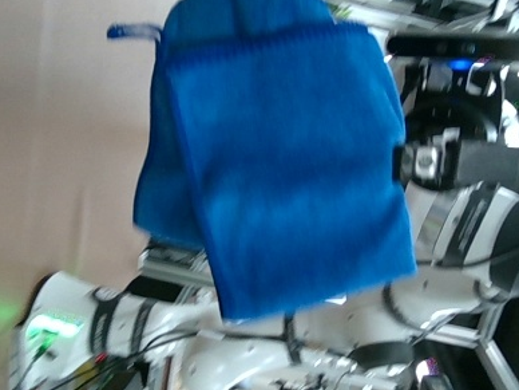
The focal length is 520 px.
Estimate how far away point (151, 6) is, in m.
1.193
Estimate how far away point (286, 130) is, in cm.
25.5
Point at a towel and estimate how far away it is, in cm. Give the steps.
Pixel: (276, 153)
Edge pixels: (147, 159), (403, 139)
Size in pixels = sqrt((403 - 147)^2 + (159 - 139)^2) = 257 px
True size: about 13.3 cm
Distance = focal length * true size / size in pixels = 520 * 13.3 / 257 = 26.9 cm
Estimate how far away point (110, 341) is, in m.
0.931
